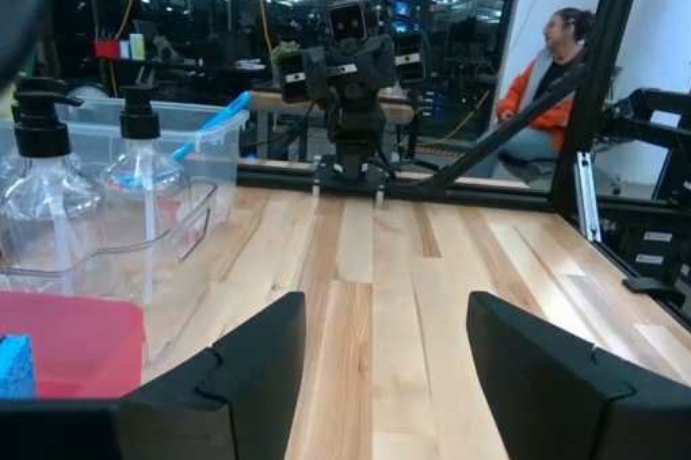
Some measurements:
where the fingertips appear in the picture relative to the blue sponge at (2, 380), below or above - above
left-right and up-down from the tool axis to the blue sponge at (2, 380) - left: 184 mm / down: 86 mm
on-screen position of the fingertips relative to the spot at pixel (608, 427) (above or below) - above
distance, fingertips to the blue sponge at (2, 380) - 219 mm
